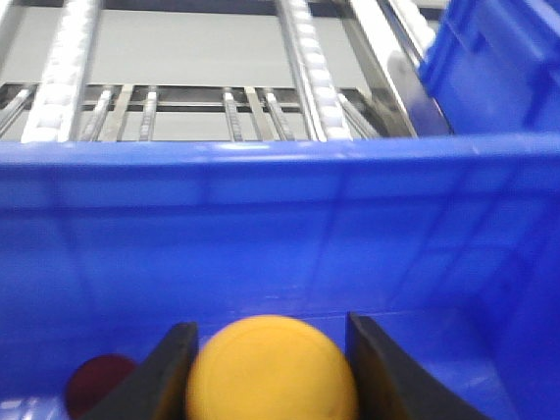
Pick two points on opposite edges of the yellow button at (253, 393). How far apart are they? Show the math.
Physical span ≈ 3.4 cm
Edge pixels: (186, 393), (355, 393)
Span in the image = 355 - 186 = 169 px
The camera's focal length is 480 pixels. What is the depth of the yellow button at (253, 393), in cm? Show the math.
Depth = focal length · physical span / span in the image = 480 · 3.4 / 169 = 9.7 cm
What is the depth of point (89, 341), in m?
0.33
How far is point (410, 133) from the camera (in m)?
0.50
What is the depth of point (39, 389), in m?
0.31
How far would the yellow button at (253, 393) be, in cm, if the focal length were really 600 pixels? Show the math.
Depth = focal length · physical span / span in the image = 600 · 3.4 / 169 = 12.1 cm
